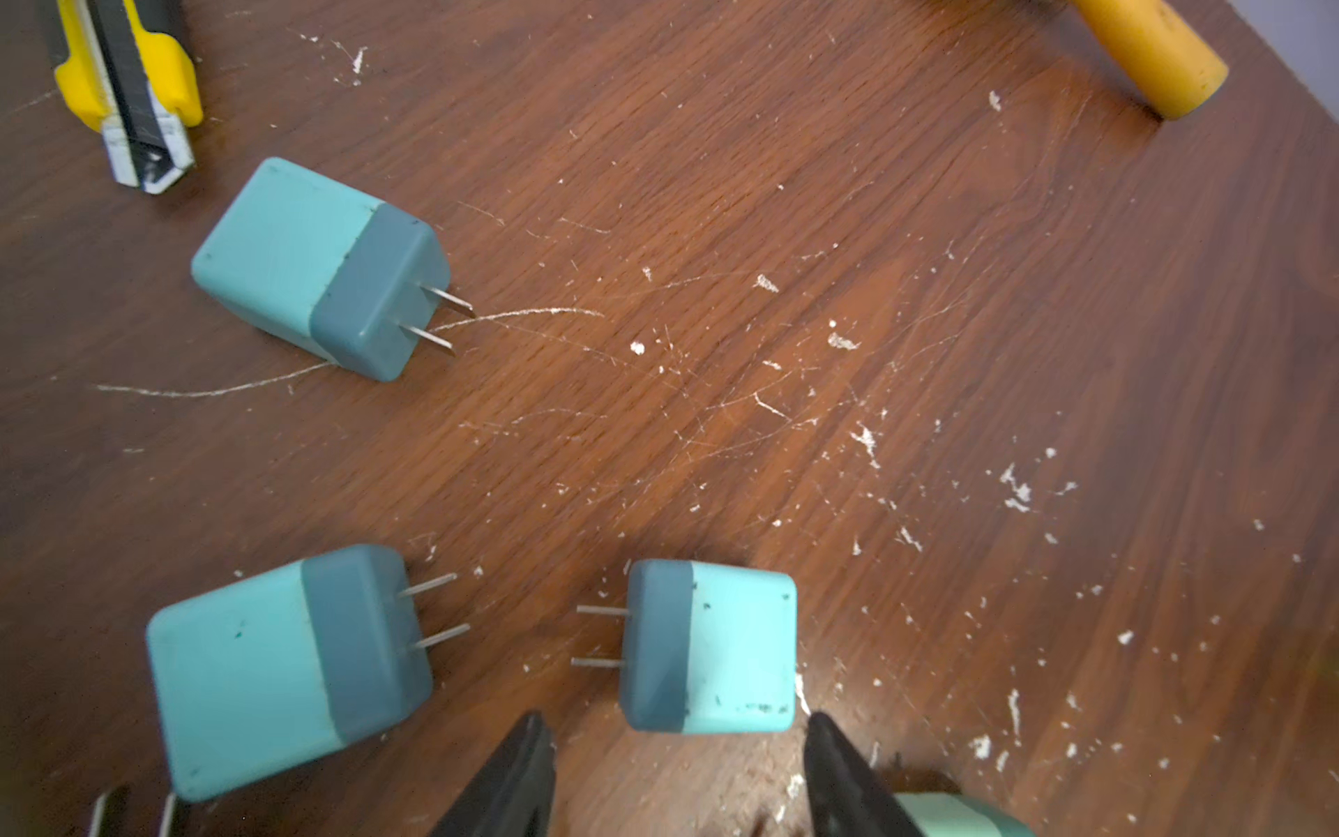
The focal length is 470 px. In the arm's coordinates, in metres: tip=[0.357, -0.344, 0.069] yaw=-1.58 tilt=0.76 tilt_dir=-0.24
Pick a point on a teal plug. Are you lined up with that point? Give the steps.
Teal plug: pixel (706, 644)
Where the gripper would land if lowered straight down: (651, 697)
Error right in the picture ≈ 0.014 m
Error up in the picture ≈ 0.011 m
Picture right, in the arm's axes = (cos(yaw), sin(yaw)) = (cos(-1.58), sin(-1.58)) = (-0.009, -1.000)
Picture up, in the arm's axes = (-sin(yaw), cos(yaw)) = (1.000, -0.009)
Move = error right × picture right + error up × picture up = 0.014 × (-0.009, -1.000) + 0.011 × (1.000, -0.009) = (0.011, -0.014) m
New position = tip + move = (0.357, -0.344) + (0.011, -0.014) = (0.368, -0.358) m
Length of the move = √(0.011² + (-0.014)²) = 0.018 m
Lined up (within 0.02 m)? 0.018 < 0.02, so yes
